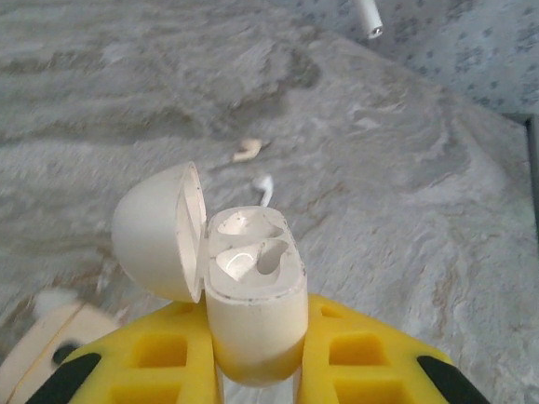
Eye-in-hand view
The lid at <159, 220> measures 0.8in across.
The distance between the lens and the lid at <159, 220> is 2.5in.
